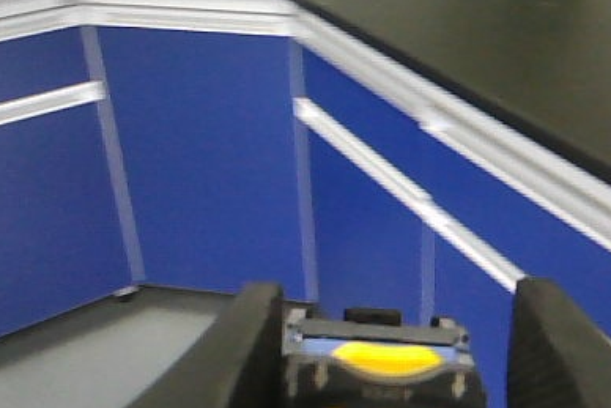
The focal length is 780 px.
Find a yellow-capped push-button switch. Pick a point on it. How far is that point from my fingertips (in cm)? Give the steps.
Where the fingertips would meet: pixel (398, 339), depth ≈ 12.0 cm
Yellow-capped push-button switch: pixel (391, 359), depth ≈ 10.0 cm
Forward = object depth - fingertip depth = 10.0 - 12.0 = -2.0 cm
Right of the fingertips ≈ -0.1 cm
Down from the fingertips ≈ -0.2 cm
Total distance = sqrt(forward^2 + right^2 + down^2) = sqrt((-2.0)^2 + (-0.1)^2 + (-0.2)^2) = 2.0 cm
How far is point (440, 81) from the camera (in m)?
0.91
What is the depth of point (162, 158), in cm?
148.0
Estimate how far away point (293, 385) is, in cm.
9.0
